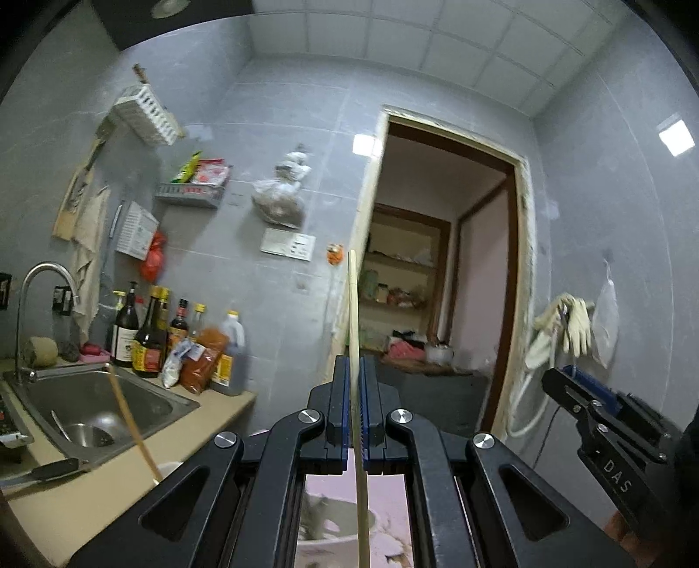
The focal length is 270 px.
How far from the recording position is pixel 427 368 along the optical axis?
1.257 m

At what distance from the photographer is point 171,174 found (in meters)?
0.792

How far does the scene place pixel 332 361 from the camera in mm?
833

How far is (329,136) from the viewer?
36.33 inches

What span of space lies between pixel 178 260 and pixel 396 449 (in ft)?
3.277

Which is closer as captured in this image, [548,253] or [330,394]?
[330,394]

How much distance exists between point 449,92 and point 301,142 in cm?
82.1

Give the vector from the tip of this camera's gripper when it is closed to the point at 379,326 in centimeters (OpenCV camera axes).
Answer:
(23.5, 22.7, 205.5)

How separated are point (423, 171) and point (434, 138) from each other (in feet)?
3.078

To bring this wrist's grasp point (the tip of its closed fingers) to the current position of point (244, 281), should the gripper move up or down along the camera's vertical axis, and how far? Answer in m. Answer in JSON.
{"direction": "up", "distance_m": 0.079}

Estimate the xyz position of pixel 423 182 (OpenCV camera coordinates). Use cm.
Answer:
(62.1, -95.4, 209.4)

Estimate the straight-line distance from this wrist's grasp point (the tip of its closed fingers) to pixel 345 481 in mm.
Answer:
392

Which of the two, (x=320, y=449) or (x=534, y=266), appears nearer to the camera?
(x=320, y=449)

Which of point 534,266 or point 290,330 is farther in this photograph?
point 534,266

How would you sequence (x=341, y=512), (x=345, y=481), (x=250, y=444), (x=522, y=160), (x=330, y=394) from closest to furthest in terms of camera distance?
(x=250, y=444), (x=330, y=394), (x=341, y=512), (x=345, y=481), (x=522, y=160)

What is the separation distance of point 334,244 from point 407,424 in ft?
2.712

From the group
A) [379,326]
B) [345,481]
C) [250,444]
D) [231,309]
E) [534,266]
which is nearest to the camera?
[250,444]

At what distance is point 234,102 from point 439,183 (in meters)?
1.707

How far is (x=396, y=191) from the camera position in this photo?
221.1cm

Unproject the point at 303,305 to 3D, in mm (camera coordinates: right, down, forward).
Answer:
(-150, 35, 841)

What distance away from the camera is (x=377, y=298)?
2.185 m

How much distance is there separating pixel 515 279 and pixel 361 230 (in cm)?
69.1

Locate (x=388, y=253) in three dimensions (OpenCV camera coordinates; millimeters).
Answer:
(323, -358, 2289)

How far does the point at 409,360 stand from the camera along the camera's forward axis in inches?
61.10

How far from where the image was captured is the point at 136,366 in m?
0.564

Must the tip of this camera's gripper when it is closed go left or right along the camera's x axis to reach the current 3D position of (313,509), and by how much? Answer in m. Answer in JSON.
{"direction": "left", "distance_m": 0.033}

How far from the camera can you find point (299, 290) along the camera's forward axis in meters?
0.845
